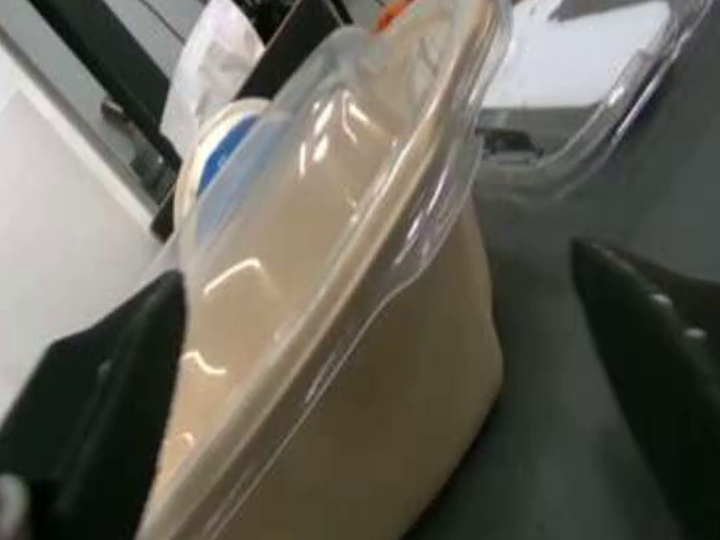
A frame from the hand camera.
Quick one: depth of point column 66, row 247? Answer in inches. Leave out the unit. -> 23.3
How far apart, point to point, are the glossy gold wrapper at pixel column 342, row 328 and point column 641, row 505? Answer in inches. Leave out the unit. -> not in the image
